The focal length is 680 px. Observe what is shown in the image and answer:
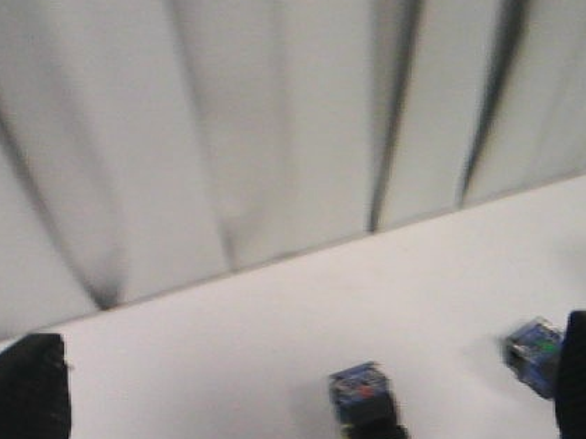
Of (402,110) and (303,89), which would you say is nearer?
(303,89)

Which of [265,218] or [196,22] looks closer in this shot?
[196,22]

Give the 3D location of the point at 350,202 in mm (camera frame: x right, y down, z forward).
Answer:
(43, -12, 499)

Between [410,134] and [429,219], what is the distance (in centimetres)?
10.6

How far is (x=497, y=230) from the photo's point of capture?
0.589 meters

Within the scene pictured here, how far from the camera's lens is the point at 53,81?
0.357 m

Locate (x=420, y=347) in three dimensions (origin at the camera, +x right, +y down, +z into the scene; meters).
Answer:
(0.096, 0.097, 0.512)

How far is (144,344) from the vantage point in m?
0.535

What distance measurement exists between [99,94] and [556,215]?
41.3 centimetres

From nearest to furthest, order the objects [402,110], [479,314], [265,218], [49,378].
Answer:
[49,378] < [402,110] < [265,218] < [479,314]

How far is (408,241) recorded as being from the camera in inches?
23.06

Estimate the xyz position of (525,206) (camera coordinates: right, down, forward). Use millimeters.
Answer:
(208, -11, 604)

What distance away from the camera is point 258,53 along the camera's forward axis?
0.386m

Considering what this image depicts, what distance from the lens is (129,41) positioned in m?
0.348

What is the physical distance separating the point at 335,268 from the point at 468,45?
23.0 cm

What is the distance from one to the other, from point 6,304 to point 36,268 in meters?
0.037

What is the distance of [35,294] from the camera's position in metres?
0.477

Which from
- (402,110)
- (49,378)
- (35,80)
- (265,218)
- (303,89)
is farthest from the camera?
(265,218)

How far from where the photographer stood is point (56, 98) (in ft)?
1.196

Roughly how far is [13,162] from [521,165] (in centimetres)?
35.8

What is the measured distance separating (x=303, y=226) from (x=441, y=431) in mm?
171

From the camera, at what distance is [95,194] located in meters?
0.421

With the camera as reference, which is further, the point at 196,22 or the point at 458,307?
the point at 458,307
